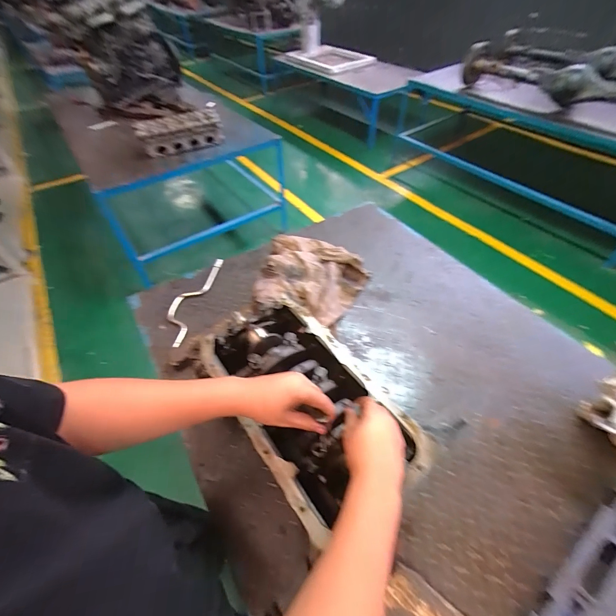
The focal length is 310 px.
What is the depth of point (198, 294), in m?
1.006
